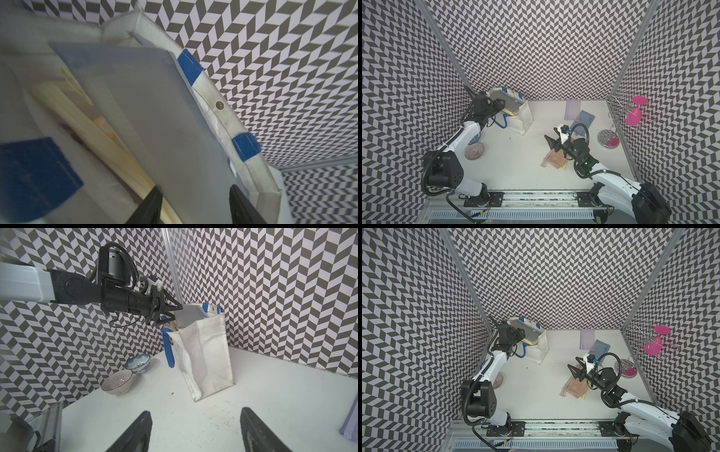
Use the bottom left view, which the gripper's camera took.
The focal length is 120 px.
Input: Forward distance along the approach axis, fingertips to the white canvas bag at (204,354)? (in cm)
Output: 25.1 cm.
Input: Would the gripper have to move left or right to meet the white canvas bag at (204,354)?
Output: Right.
